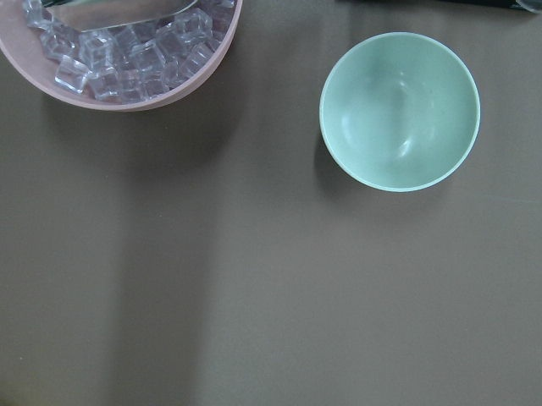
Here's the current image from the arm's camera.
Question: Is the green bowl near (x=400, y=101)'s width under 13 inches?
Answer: Yes

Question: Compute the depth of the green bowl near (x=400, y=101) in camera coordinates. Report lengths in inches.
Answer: Approx. 15.1 inches

